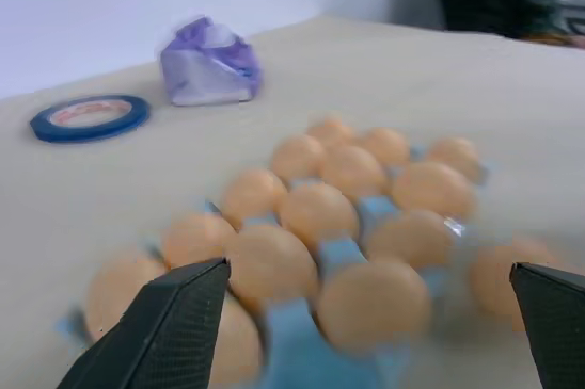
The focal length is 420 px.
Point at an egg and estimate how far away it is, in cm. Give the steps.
Position in the image: (374, 305)
Endpoints: (317, 320), (427, 289)
Apparent size = √((427 - 317)² + (320 - 289)²) = 114 px
Actual size ≈ 4.7 cm
Distance = focal length · actual size / apparent size = 420 · 4.7 / 114 = 17.3 cm
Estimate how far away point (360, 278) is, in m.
0.174
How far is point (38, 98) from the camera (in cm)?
50.0
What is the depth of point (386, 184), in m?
0.247
